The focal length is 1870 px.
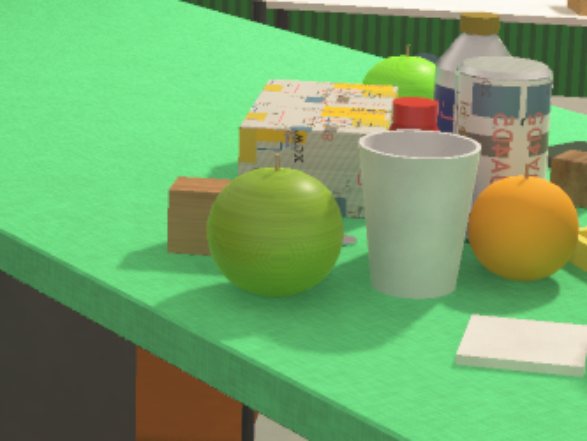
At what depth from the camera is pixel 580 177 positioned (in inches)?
53.92

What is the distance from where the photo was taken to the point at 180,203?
122.7cm

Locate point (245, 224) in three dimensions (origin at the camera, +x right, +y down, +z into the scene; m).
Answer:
(-0.028, 0.003, 1.117)

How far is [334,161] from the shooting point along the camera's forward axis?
1.320m

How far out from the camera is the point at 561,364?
1036mm

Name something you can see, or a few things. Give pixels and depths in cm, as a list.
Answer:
- box (316,133): 131.6 cm
- tile (524,346): 106.3 cm

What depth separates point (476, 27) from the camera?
1.395 metres

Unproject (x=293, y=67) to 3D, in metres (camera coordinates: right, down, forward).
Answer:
(0.000, -0.151, 1.848)

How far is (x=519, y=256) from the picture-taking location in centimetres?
117.0

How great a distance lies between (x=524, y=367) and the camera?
104.1cm

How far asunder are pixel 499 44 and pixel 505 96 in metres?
0.174

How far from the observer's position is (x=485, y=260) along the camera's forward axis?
1.187 m
